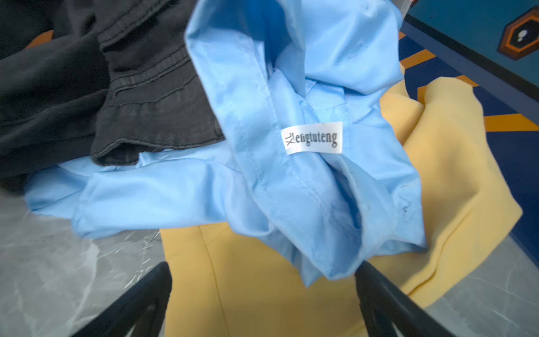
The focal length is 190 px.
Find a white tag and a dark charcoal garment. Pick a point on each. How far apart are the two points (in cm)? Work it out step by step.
White tag: pixel (309, 137), depth ~ 11.0 cm
Dark charcoal garment: pixel (133, 106), depth ~ 15.3 cm
Gap in the image plane ~ 13.5 cm
Depth gap = 15.3 - 11.0 = 4.3 cm
Straight-line distance = sqrt(gap in the image plane**2 + depth gap**2) = sqrt(13.5**2 + 4.3**2) = 14.2 cm
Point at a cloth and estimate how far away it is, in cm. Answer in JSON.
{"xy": [240, 293], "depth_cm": 12.6}
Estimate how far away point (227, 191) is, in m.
0.14
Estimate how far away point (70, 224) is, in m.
0.17
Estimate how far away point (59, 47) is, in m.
0.17
